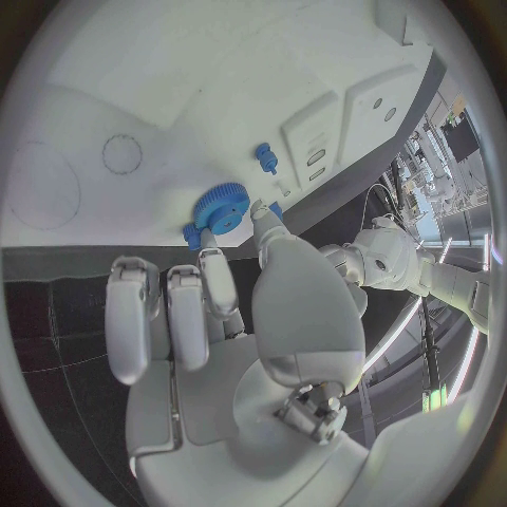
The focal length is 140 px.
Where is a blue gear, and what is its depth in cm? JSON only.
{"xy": [222, 208], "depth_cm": 13.3}
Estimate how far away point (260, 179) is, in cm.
14.6
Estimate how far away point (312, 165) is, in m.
0.149
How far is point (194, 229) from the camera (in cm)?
15.6
